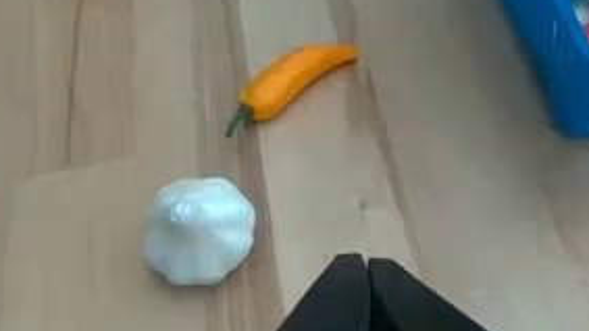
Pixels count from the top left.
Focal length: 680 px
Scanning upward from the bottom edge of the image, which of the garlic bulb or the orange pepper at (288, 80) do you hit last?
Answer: the orange pepper
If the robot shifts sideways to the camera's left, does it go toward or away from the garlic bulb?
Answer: toward
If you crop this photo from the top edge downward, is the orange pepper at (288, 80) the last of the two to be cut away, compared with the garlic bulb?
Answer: no
